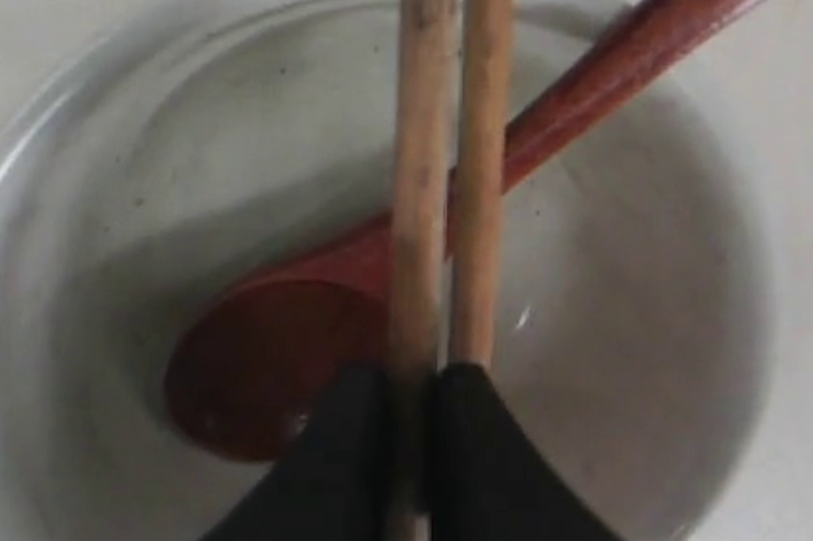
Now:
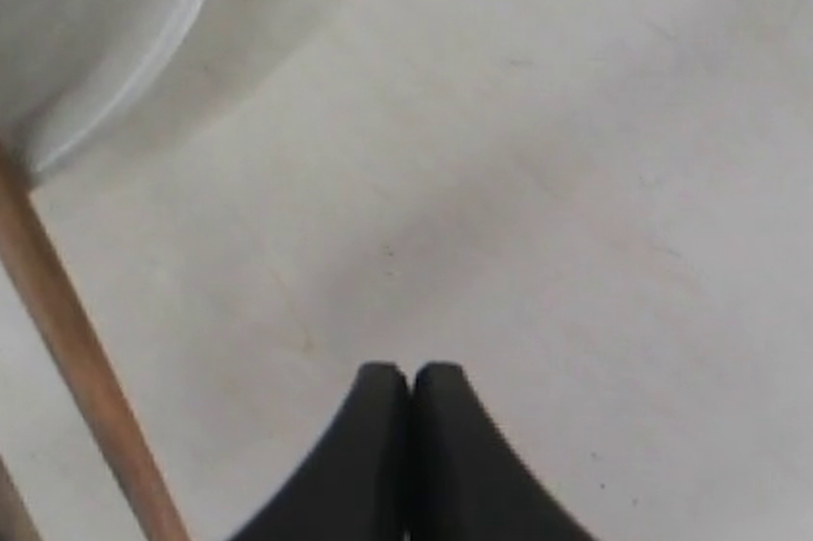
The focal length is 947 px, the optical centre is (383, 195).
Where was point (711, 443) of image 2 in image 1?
out of view
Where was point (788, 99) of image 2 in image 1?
out of view
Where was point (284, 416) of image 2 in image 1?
out of view
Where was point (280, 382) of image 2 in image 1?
out of view
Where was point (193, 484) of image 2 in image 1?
out of view
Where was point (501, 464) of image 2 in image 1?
on the gripper
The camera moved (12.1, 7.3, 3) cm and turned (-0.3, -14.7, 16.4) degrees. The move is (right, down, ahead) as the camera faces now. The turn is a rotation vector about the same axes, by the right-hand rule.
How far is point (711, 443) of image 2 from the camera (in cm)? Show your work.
Same point in image 1: out of view, so can't triangulate
Estimated depth ≈ 20.2 cm
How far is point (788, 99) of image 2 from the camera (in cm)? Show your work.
Same point in image 1: out of view, so can't triangulate
Estimated depth ≈ 18.0 cm
